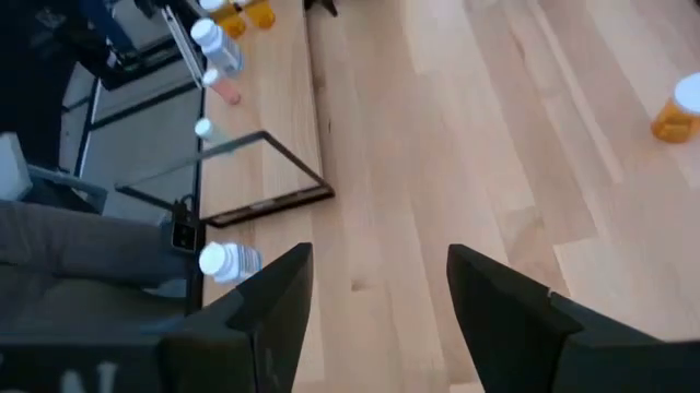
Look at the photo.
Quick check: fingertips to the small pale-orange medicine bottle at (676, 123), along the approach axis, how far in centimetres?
26.4
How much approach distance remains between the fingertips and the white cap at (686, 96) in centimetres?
24.5
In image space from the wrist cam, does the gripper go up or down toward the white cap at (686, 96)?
up
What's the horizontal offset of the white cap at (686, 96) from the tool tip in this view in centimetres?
30.7 to the right
